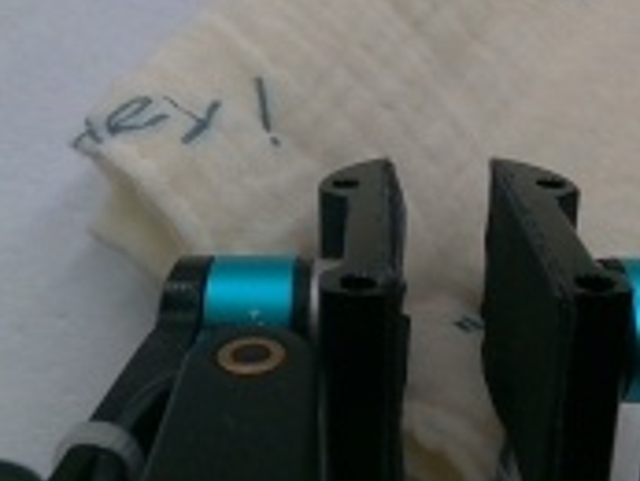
Of the spot at pixel (260, 331) and the spot at pixel (578, 79), which lies nearer to the camera? The spot at pixel (260, 331)
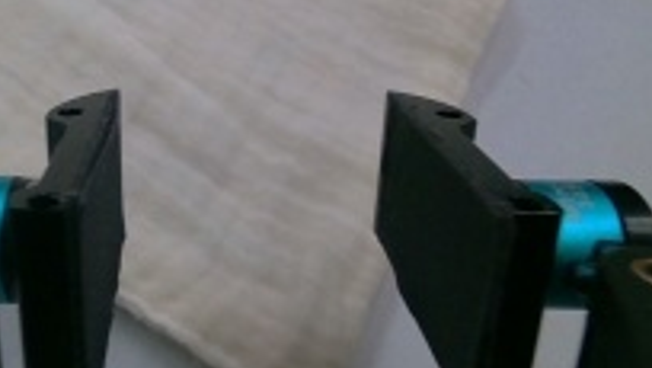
Of the spot at pixel (190, 158) and the spot at pixel (465, 132), which lies nearer to the camera? The spot at pixel (465, 132)
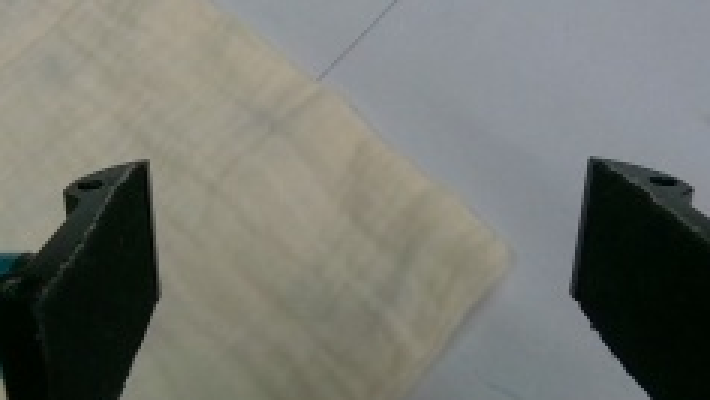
Of the spot at pixel (323, 196) and the spot at pixel (332, 19), which lies nearer to the camera? The spot at pixel (323, 196)
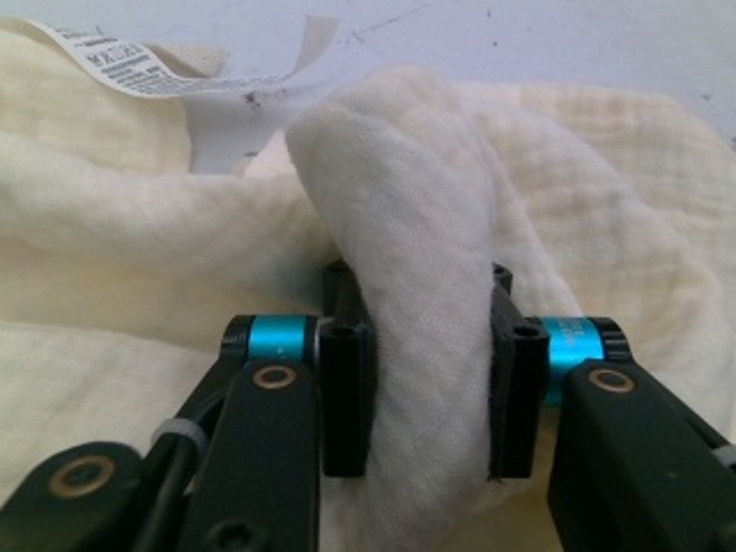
Of the spot at pixel (606, 104) and the spot at pixel (670, 311), which lies nearer to the camera? The spot at pixel (670, 311)
